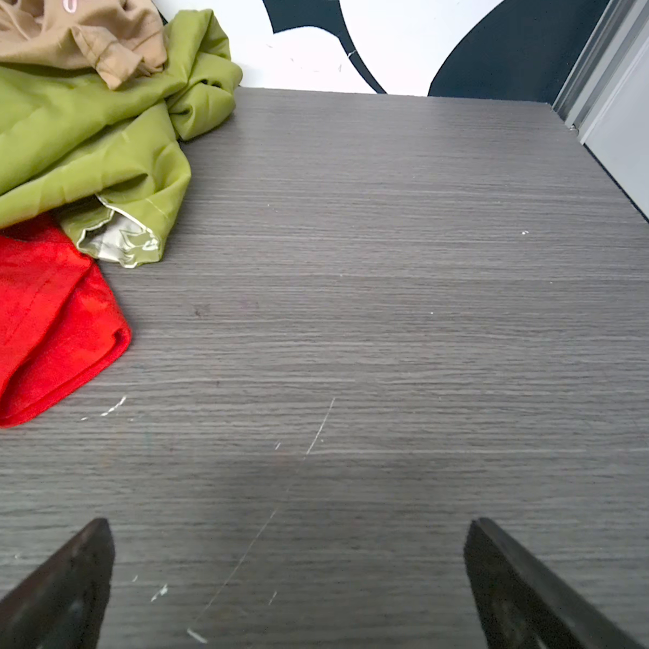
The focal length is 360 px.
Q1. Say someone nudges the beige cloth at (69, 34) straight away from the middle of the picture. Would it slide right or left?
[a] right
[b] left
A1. b

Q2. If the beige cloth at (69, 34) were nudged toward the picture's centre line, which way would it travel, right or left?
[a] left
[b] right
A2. b

